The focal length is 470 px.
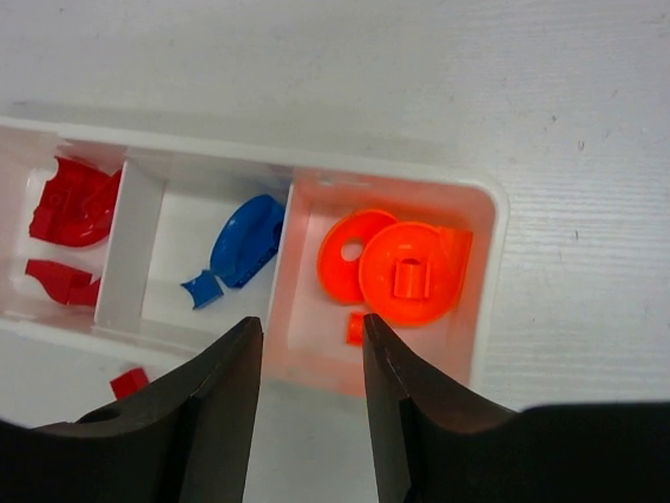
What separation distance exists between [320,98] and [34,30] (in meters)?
0.197

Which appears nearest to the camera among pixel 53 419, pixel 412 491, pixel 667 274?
pixel 412 491

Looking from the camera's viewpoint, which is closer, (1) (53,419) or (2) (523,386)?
(2) (523,386)

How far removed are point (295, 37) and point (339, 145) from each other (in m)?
0.069

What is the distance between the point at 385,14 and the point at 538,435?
0.866 feet

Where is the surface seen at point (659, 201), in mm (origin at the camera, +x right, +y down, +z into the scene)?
(153, -24, 221)

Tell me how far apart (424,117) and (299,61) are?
0.253ft

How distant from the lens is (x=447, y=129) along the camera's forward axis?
0.243 metres

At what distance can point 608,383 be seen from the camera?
21.7 cm

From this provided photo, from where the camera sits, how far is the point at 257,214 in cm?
21.9

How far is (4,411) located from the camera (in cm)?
27.2

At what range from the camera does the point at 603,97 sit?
0.231m

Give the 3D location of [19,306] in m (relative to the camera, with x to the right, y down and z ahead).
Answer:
(-0.175, 0.030, 0.253)

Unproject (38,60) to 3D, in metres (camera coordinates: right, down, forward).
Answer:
(-0.188, -0.121, 0.293)

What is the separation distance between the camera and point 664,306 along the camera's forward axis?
0.216 m

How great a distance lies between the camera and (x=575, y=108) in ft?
0.762

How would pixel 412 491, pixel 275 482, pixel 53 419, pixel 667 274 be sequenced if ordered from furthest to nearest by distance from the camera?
1. pixel 53 419
2. pixel 275 482
3. pixel 667 274
4. pixel 412 491

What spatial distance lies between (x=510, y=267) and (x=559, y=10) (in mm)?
133

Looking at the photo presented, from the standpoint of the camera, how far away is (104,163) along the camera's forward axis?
0.817 feet

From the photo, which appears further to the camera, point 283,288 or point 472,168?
point 472,168

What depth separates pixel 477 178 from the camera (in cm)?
17.5

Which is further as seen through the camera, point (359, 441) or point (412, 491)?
point (359, 441)

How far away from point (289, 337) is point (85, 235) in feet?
0.422
